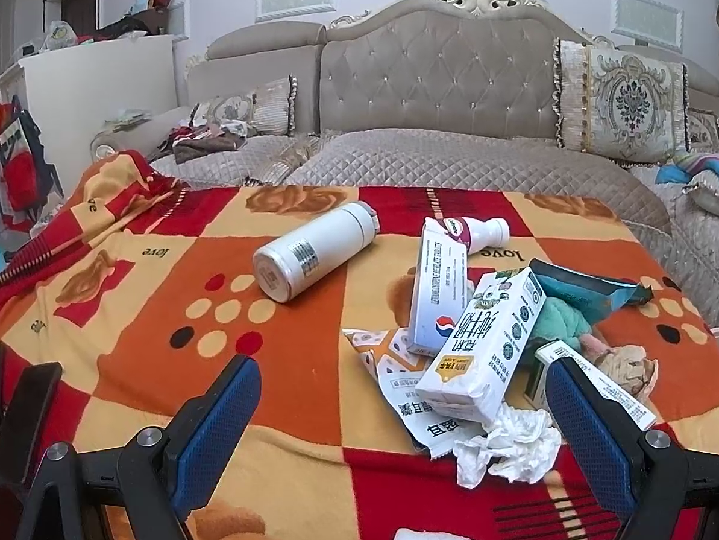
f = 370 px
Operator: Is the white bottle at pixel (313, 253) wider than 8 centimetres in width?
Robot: no
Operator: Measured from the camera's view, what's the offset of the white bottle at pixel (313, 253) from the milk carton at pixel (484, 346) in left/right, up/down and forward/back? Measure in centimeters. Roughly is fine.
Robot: left by 15 centimetres; up by 6 centimetres; forward by 16 centimetres
